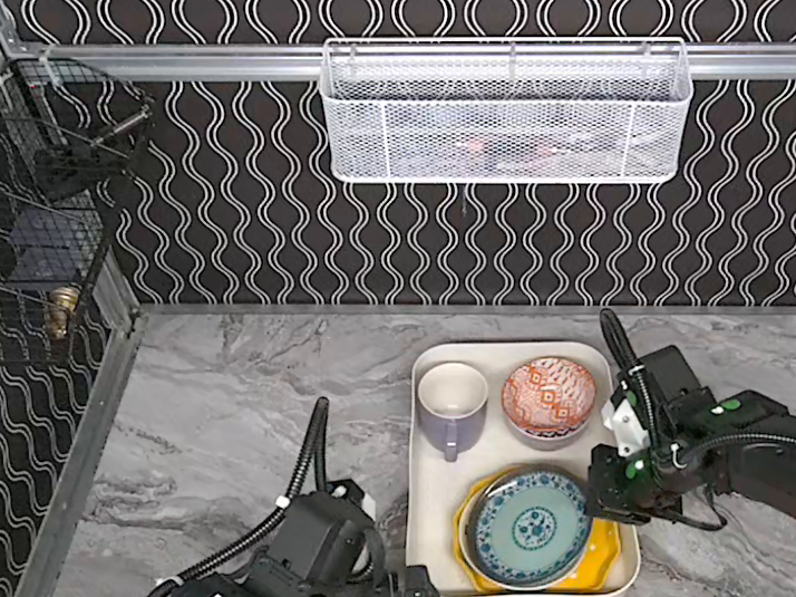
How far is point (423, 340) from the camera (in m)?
1.195
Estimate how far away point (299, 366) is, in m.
1.165
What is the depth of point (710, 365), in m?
1.166
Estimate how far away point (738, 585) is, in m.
0.956
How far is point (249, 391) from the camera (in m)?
1.135
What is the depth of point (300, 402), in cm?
112.9
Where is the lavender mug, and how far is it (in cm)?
(453, 401), 107.6 cm
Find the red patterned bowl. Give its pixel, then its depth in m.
(551, 402), 1.073 m
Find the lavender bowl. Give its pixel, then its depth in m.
(539, 423), 1.061 m
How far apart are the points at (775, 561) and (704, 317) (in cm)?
40.2
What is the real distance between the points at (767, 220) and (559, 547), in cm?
56.1
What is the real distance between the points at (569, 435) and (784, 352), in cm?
39.4
